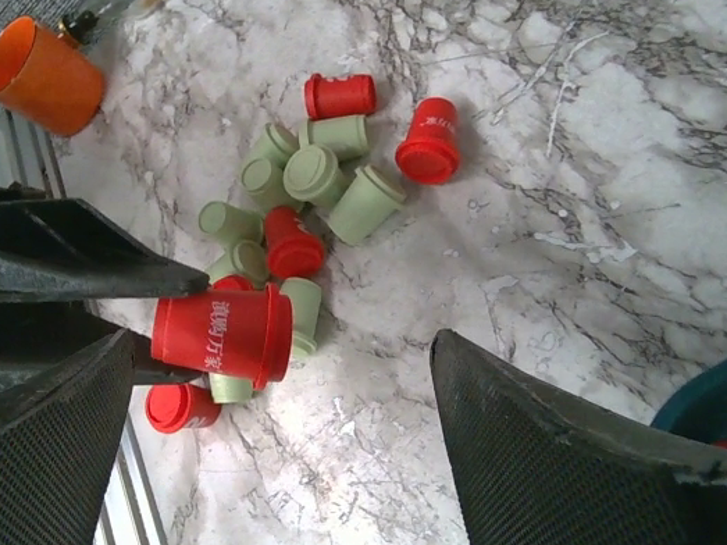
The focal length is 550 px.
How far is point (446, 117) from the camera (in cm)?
31.0
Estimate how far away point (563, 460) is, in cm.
7.8
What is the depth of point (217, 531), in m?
0.337
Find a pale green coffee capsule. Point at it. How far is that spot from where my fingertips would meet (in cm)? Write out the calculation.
Where the fingertips would meet: at (269, 348), depth ≈ 14.9 cm
Pale green coffee capsule: at (376, 195), depth ≈ 31.0 cm
Forward = object depth - fingertip depth = 31.0 - 14.9 = 16.1 cm
Right of the fingertips ≈ 5.4 cm
Down from the fingertips ≈ -6.7 cm
Distance = √(forward² + right² + down²) = √(16.1² + 5.4² + (-6.7)²) = 18.3 cm
